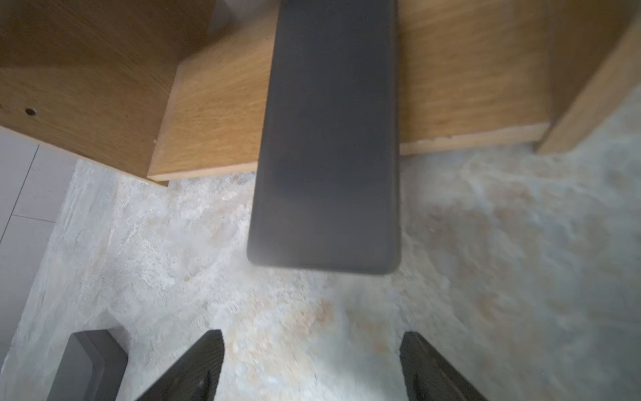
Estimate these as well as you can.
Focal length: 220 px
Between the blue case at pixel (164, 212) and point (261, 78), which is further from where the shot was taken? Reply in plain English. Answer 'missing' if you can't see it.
missing
